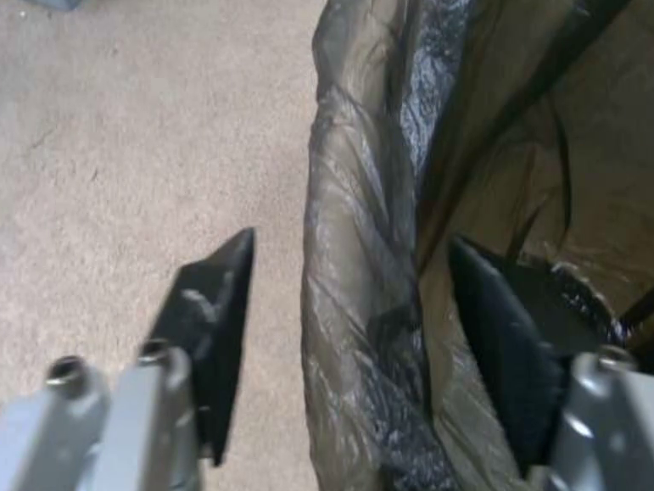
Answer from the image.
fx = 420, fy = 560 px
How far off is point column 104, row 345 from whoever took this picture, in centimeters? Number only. 33.3
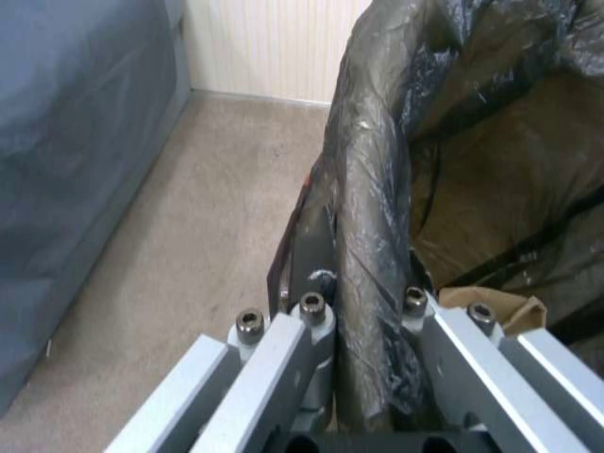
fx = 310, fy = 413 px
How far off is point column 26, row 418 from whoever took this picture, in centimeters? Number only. 47.4
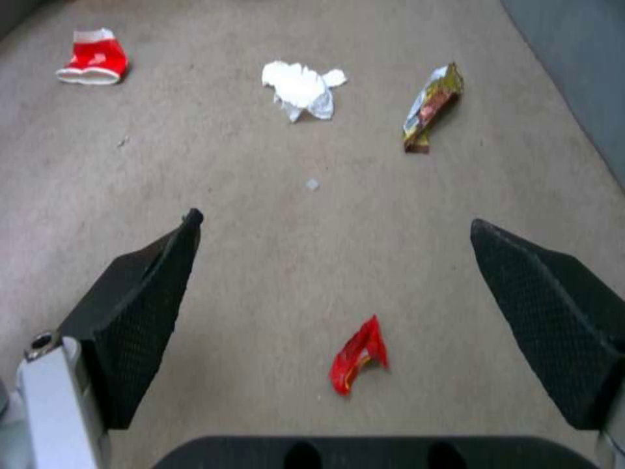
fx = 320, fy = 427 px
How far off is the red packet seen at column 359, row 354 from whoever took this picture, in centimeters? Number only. 33.3
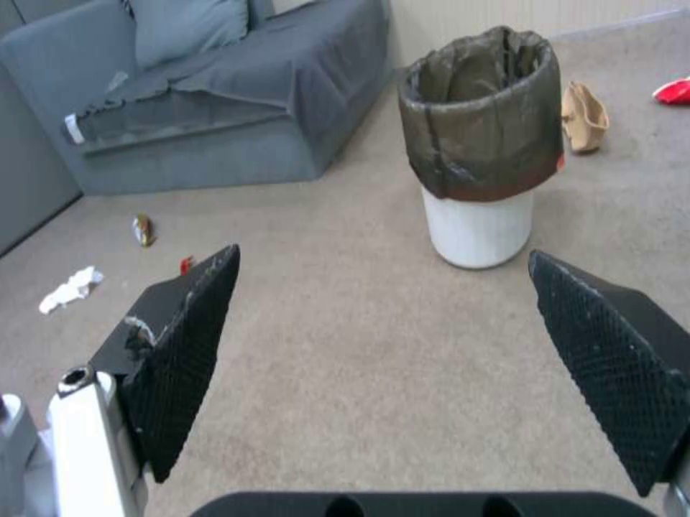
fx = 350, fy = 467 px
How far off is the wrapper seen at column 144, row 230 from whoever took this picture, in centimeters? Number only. 124.2
